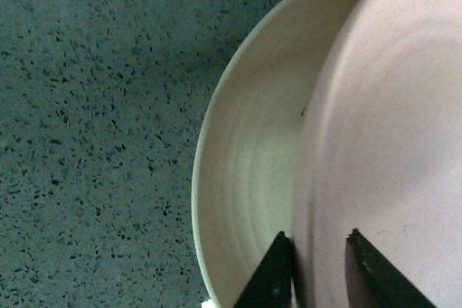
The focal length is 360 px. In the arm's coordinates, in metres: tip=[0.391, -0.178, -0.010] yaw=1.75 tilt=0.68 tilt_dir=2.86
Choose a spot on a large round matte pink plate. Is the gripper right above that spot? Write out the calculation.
Large round matte pink plate: at (436, 139)
Going straight down, the gripper lands at: (311, 242)
Offset right in the picture ≈ 0.063 m
Offset up in the picture ≈ 0.037 m
Picture right, in the arm's axes = (cos(yaw), sin(yaw)) = (cos(1.75), sin(1.75)) = (-0.178, 0.984)
Picture up, in the arm's axes = (-sin(yaw), cos(yaw)) = (-0.984, -0.178)
Move = offset right × picture right + offset up × picture up = 0.063 × (-0.178, 0.984) + 0.037 × (-0.984, -0.178) = (-0.048, 0.055) m
Goal = tip + move = (0.391, -0.178) + (-0.048, 0.055) = (0.343, -0.123) m
Distance to move = √((-0.048)² + 0.055²) = 0.073 m
Lined up (within 0.02 m)? 0.073 ≥ 0.02, so no
